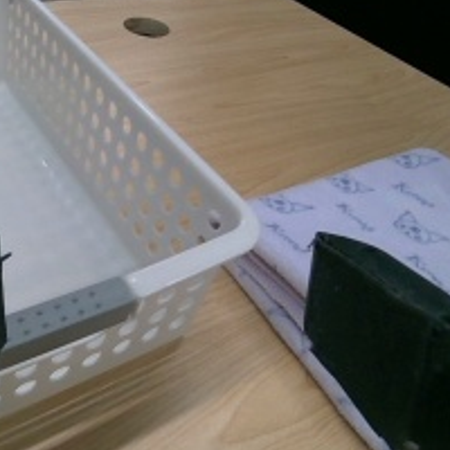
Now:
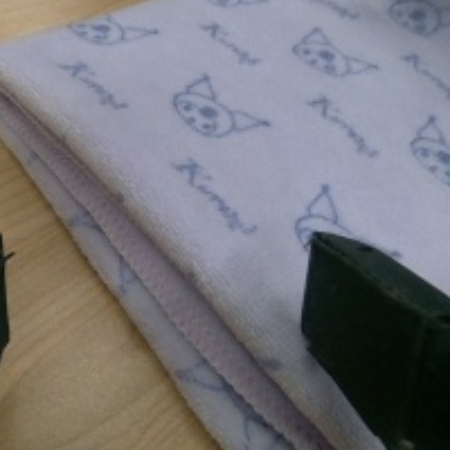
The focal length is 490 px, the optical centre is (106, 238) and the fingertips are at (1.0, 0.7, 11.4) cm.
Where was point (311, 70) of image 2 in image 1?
[406, 238]
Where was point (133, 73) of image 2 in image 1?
[305, 232]
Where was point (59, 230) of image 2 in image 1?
[258, 316]
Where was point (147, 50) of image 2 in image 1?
[309, 218]
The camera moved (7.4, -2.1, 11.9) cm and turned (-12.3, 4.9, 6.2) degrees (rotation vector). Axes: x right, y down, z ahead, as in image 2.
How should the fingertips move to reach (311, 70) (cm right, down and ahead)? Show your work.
Match in image 1: (406, 238)
Lens distortion: small
Without the rotation = (406, 238) rotated by (12.3, -4.9, -6.2) degrees = (352, 104)
Parallax in x = 352 - 311 = 41 px
Pixels from centre = 352 - 106 = 246 px
Depth = (focal length * move right - pixels from centre * move ahead) / parallax = (490 * 7.4 - 246 * 11.9) / 41 = (3626 - 2927.4) / 41 = 698.6 / 41 = 17.0 cm
Right of the camera = (x - centre x) * depth / focal length = (311 - 106) * 17.0 / 490 = 7.1 cm
Down from the camera = (y - centre y) * depth / focal length = (70 - 238) * 17.0 / 490 = -5.8 cm
Offset = (right, down, depth) - fingertips = (7.1, -5.8, 17.0) - (1.0, 0.7, 11.4) = (6.1, -6.5, 5.6) cm
Between the fingers? no
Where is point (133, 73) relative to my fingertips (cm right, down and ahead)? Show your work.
Match in image 1: (305, 232)
Lens distortion: small
Without the rotation = (305, 232) rotated by (12.3, -4.9, -6.2) degrees = (255, 107)
Parallax in x = 255 - 133 = 122 px
Pixels from centre = 255 - 106 = 149 px
Depth = (focal length * move right - pixels from centre * move ahead) / parallax = (490 * 7.4 - 149 * 11.9) / 122 = (3626 - 1773.1) / 122 = 1852.9 / 122 = 15.2 cm
Right of the camera = (x - centre x) * depth / focal length = (133 - 106) * 15.2 / 490 = 0.8 cm
Down from the camera = (y - centre y) * depth / focal length = (73 - 238) * 15.2 / 490 = -5.1 cm
Offset = (right, down, depth) - fingertips = (0.8, -5.1, 15.2) - (1.0, 0.7, 11.4) = (-0.2, -5.8, 3.8) cm
Between the fingers? no
